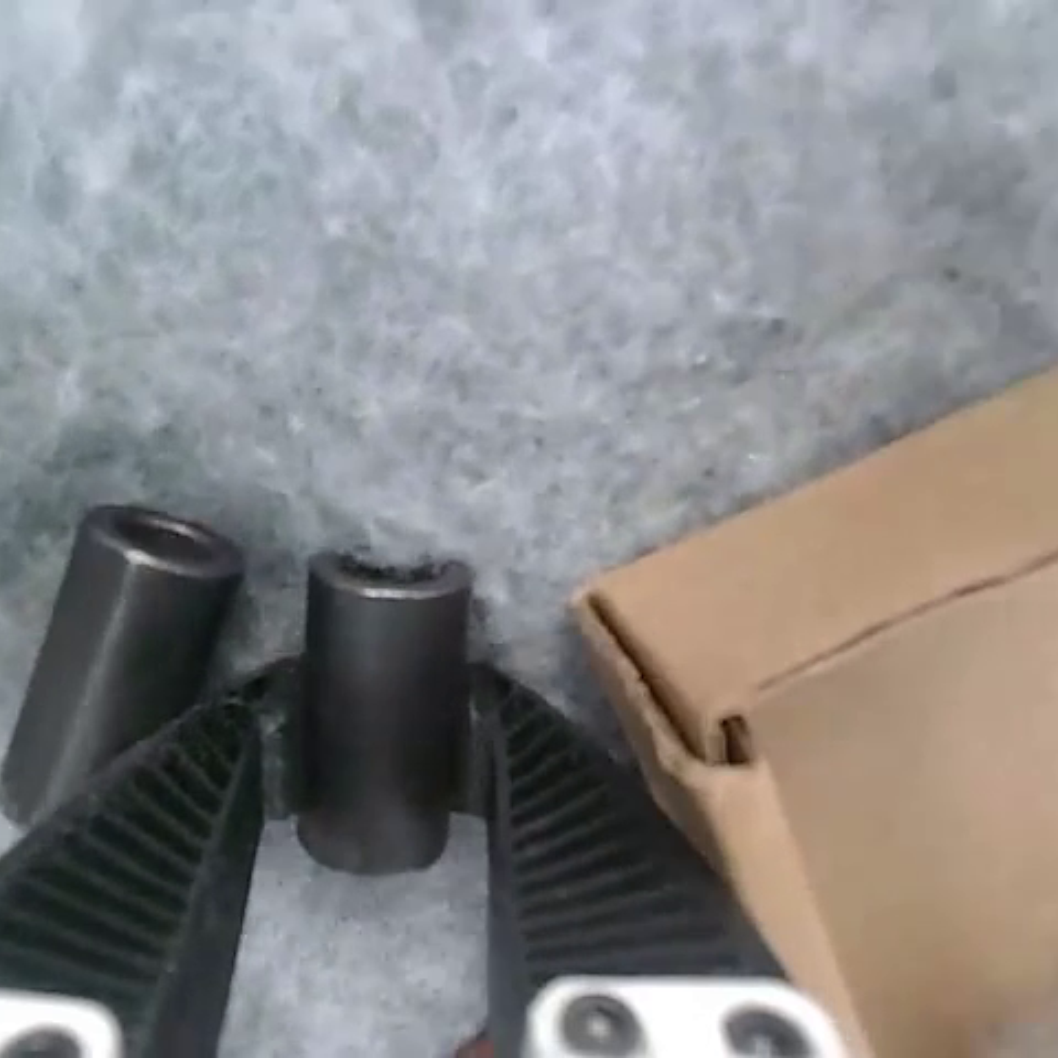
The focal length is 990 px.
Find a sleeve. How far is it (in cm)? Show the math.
Position in the image: (382, 649)
Endpoints: (372, 875), (389, 564)
Span in pixels = √((389 − 372)² + (875 − 564)²) = 311 px
Real span ≈ 3.8 cm
Distance = focal length × real span / span in pixels = 990 × 3.8 / 311 = 12.1 cm
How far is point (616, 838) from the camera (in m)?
0.10
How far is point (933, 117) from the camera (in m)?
0.10
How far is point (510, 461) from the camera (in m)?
0.11
